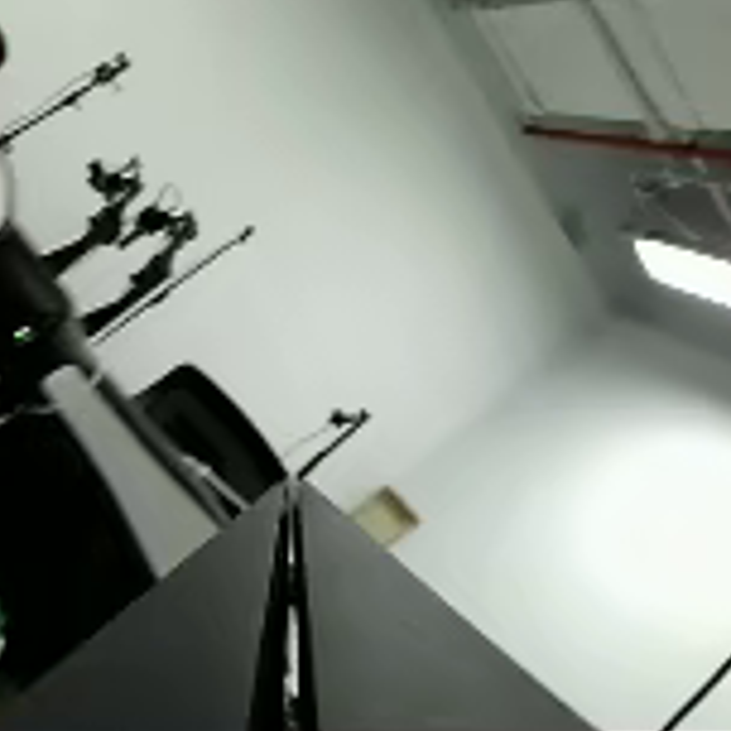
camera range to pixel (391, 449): 5.37 m
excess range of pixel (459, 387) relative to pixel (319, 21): 0.74 m
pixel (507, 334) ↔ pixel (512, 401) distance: 0.32 m
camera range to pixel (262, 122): 4.71 m
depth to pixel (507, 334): 5.49 m
